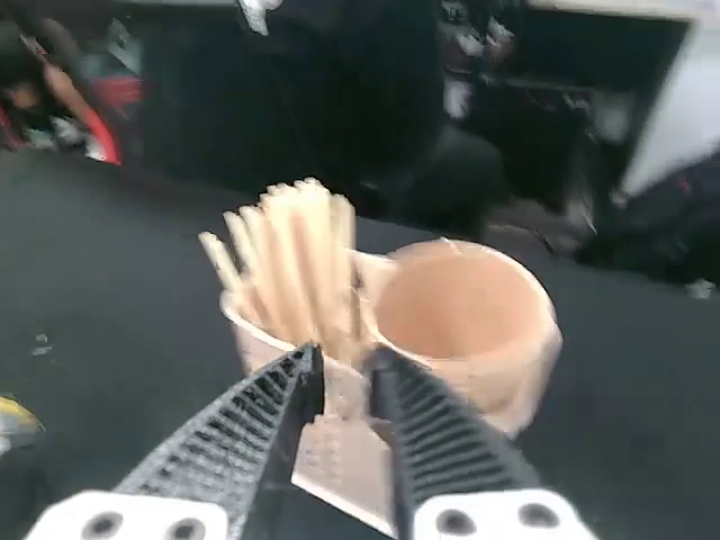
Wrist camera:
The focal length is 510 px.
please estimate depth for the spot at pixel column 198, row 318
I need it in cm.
45.9
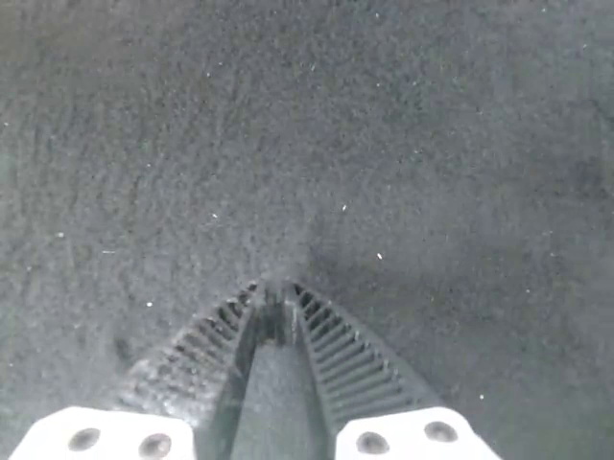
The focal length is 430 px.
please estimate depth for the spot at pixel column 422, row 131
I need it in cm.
16.0
